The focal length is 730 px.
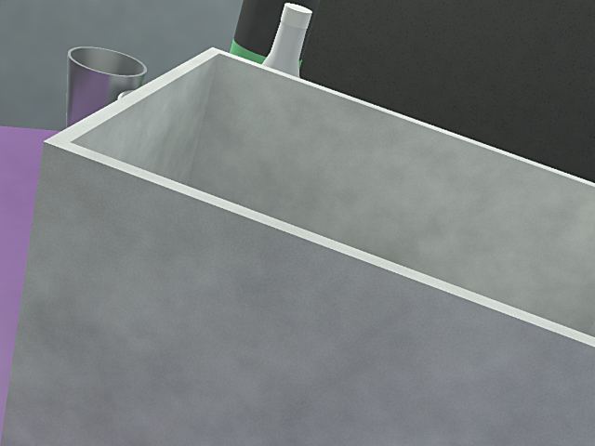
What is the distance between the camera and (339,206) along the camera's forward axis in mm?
614

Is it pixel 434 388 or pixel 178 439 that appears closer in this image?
pixel 434 388

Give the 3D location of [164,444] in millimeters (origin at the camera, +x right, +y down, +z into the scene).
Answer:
(-77, 128, 422)

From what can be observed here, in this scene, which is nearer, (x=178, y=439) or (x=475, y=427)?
(x=475, y=427)

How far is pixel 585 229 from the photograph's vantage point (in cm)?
57.6

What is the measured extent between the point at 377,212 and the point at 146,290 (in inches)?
10.73

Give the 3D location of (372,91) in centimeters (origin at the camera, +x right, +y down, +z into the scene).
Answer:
(40.2, -70.7, 393.3)

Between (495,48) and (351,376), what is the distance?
11.795ft

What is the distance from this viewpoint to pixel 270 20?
0.84 meters

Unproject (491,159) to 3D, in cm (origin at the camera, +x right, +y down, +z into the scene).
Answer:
(15.1, -5.0, 57.0)

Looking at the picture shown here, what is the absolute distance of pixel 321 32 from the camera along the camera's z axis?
387.6cm

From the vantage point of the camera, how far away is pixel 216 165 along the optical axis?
0.62m

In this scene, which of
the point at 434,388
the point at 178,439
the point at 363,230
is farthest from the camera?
the point at 363,230

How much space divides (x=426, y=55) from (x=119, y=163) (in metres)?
3.61

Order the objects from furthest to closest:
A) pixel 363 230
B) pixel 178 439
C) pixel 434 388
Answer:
1. pixel 363 230
2. pixel 178 439
3. pixel 434 388

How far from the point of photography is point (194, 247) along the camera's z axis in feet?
1.20

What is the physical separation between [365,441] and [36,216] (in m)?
0.21

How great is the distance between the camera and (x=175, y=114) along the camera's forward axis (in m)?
0.53

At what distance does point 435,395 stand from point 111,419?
0.616 feet

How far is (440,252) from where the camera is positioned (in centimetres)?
61.0

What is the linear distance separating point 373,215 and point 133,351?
271 millimetres

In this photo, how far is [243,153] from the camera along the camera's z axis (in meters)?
0.61

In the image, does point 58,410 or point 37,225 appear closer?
point 37,225
